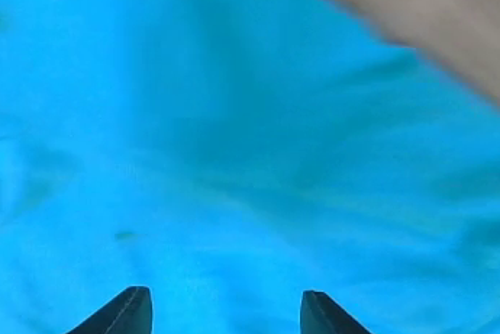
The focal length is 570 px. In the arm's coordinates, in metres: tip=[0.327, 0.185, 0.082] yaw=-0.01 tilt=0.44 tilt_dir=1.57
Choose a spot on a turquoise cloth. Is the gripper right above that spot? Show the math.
Turquoise cloth: pixel (51, 96)
Where the gripper would land: (226, 207)
Error right in the picture ≈ -0.058 m
Error up in the picture ≈ 0.040 m
Picture right, in the arm's axes = (cos(yaw), sin(yaw)) = (cos(-0.01), sin(-0.01)) = (1.000, -0.010)
Picture up, in the arm's axes = (-sin(yaw), cos(yaw)) = (0.010, 1.000)
Move = error right × picture right + error up × picture up = -0.058 × (1.000, -0.010) + 0.040 × (0.010, 1.000) = (-0.058, 0.041) m
New position = tip + move = (0.327, 0.185) + (-0.058, 0.041) = (0.269, 0.226) m
Length of the move = √((-0.058)² + 0.041²) = 0.071 m
Lined up (within 0.02 m)? 0.071 ≥ 0.02, so no
